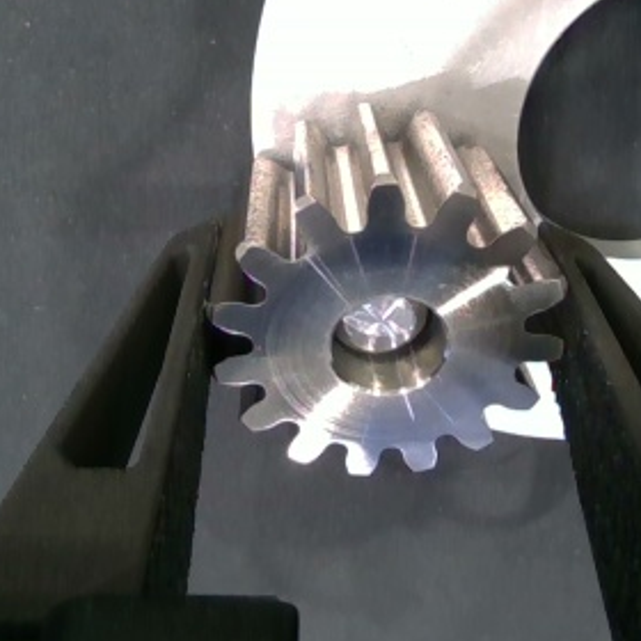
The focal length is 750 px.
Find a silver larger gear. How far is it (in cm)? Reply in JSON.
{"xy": [397, 264], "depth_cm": 9.8}
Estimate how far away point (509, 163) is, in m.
0.12
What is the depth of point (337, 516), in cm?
18.5
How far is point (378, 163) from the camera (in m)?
0.10
